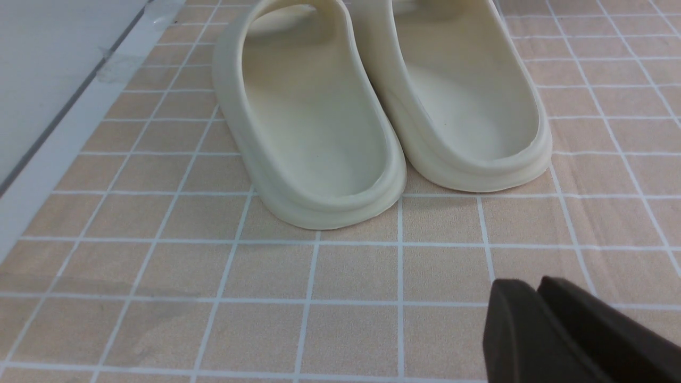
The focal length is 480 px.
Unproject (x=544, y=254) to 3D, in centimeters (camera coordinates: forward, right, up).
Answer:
(26.2, 10.9, -3.1)

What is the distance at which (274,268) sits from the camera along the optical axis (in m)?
0.268

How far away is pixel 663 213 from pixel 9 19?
0.691 m

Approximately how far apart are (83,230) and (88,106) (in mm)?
146

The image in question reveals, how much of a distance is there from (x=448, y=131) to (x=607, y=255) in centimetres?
11.7

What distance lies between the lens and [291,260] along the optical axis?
0.271 metres

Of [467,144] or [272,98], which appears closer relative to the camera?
[467,144]

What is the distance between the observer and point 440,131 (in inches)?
11.32

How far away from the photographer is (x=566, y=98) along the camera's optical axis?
0.359 metres

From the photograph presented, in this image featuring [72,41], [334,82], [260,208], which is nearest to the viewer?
[260,208]

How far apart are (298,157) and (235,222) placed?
0.186ft

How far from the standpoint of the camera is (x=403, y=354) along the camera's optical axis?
228 mm

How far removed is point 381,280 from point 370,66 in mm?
168

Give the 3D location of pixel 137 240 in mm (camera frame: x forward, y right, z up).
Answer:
(291, -124, -26)

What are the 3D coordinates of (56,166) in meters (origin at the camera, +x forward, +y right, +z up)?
(0.346, -0.205, 0.022)

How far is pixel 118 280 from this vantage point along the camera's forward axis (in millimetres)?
271

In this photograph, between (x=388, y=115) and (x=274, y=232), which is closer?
(x=274, y=232)

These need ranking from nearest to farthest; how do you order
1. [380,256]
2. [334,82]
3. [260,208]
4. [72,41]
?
1. [380,256]
2. [260,208]
3. [334,82]
4. [72,41]

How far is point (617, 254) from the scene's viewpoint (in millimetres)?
259

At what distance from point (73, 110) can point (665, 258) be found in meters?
0.429

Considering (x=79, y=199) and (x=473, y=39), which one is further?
(x=473, y=39)

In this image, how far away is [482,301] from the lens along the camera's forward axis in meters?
0.244

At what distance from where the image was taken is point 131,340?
0.800 feet
